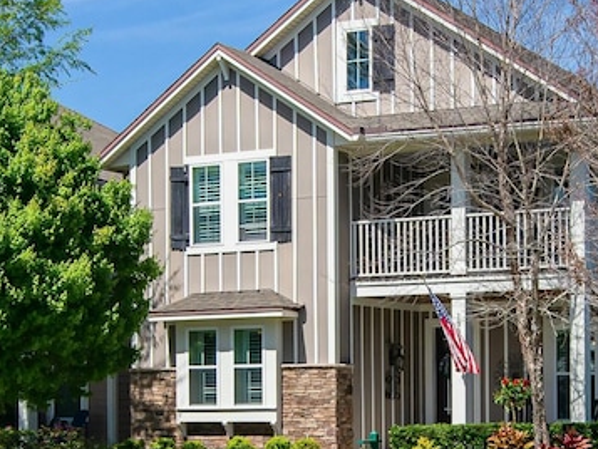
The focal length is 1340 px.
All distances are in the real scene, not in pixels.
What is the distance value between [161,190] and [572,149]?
996 centimetres

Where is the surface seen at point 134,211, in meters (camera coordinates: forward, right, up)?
(21.92, -2.65, 0.21)

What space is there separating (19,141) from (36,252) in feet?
6.17

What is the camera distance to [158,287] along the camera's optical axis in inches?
1038

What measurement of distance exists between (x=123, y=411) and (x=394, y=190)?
7698 mm

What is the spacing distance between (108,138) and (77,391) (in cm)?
1471

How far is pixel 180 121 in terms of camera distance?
26.4 m

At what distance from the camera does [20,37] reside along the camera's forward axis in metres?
27.8

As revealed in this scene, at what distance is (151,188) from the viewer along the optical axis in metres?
26.6

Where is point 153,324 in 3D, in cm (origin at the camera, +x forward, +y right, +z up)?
(2638, -282, -193)

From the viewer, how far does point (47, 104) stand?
21.2 m

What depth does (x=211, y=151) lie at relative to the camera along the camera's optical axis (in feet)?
85.2

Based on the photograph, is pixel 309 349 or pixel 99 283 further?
pixel 309 349

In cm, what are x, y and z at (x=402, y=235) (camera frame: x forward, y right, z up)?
(2501, 194, -20)

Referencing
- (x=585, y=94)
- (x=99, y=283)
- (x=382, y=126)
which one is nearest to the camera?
(x=585, y=94)

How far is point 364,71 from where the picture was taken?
2605 cm

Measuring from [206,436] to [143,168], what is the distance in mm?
5409

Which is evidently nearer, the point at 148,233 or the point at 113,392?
the point at 148,233

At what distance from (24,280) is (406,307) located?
9783mm

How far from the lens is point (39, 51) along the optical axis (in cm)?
2796

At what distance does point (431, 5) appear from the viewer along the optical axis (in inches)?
931

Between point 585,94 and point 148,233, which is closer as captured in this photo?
point 585,94

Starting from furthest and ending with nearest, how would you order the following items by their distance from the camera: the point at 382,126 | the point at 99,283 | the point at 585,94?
the point at 382,126, the point at 99,283, the point at 585,94
